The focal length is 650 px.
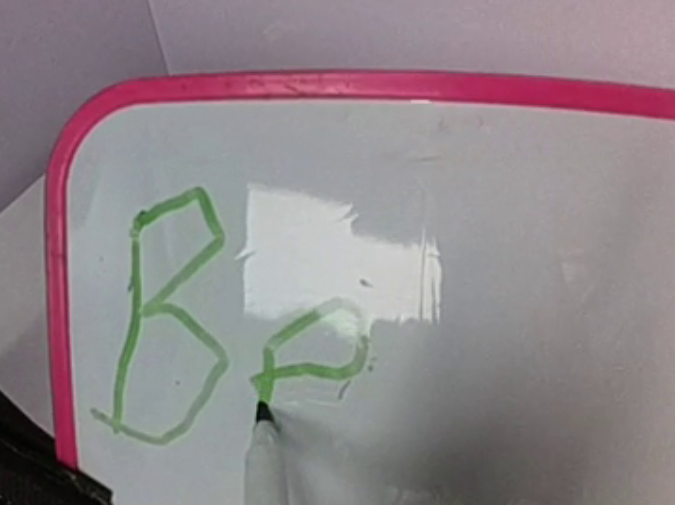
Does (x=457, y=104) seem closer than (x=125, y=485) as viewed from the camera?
Yes

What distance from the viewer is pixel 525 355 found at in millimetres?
132

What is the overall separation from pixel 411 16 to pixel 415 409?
0.50m

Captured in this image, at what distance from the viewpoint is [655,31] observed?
1.503ft

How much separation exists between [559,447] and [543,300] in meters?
0.03

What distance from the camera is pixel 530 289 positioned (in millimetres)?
131

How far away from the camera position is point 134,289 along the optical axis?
14.8 centimetres

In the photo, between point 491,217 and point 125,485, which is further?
point 125,485

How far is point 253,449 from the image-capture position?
0.458ft

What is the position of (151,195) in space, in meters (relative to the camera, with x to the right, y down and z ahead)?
(-0.042, -0.014, 0.145)

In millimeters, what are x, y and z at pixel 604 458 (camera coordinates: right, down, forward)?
(59, 44, 129)

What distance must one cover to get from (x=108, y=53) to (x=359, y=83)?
0.64 metres

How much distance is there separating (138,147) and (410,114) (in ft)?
0.20

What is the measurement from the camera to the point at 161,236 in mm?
145

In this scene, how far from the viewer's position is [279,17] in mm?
640

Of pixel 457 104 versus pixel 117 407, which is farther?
pixel 117 407

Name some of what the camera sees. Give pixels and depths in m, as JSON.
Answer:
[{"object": "marker", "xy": [264, 496], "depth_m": 0.117}]

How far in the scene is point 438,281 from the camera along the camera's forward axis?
13.5 cm
